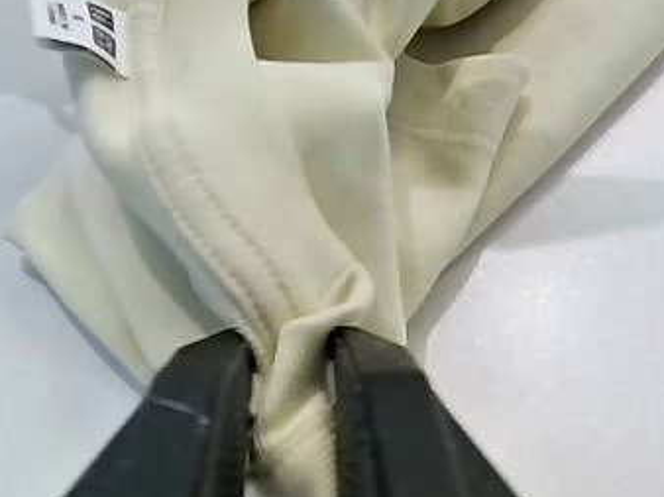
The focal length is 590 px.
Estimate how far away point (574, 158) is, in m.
0.141
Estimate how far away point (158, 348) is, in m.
0.139
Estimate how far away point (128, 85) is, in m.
0.115
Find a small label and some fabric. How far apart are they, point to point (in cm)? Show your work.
Small label: pixel (83, 24), depth ≈ 11.7 cm
Fabric: pixel (387, 0), depth ≈ 13.4 cm
Offset across the image ≈ 6.3 cm
Depth offset = 13.4 − 11.7 = 1.7 cm
Total distance = √(offset across the image² + depth offset²) = √(6.3² + 1.7²) = 6.5 cm
